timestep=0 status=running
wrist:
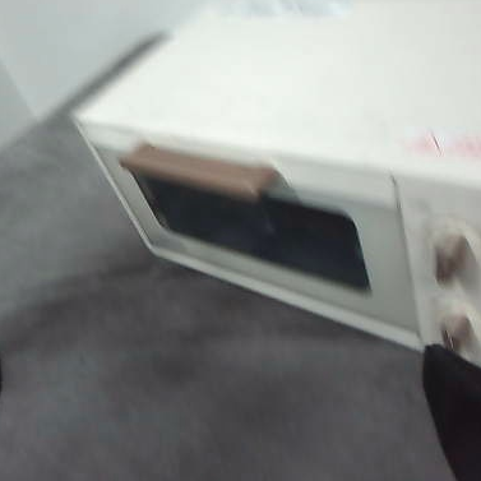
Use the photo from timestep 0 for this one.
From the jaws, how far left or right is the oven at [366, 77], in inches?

4.1 right

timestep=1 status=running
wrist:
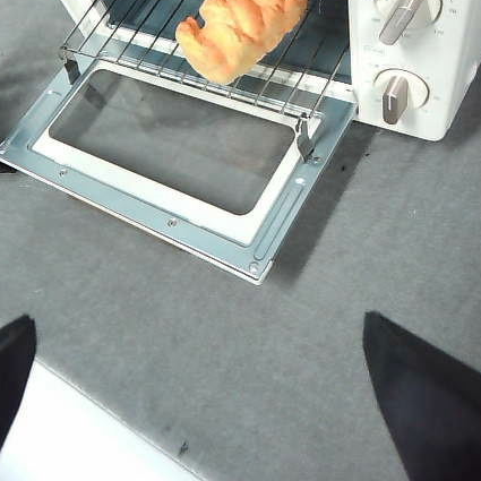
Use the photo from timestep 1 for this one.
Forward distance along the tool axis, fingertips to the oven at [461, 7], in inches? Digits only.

7.4

